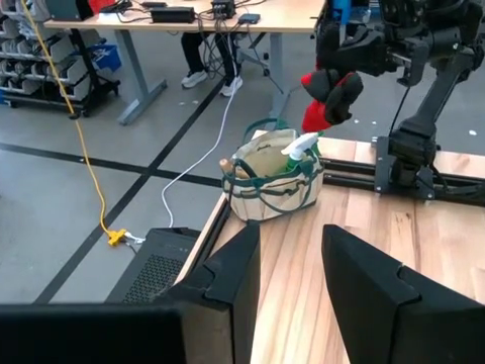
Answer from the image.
Query: Is the glove at pixel (329, 93) inside 190 millimetres of the manipulator's finger tips? Format: JSON
Result: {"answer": false}
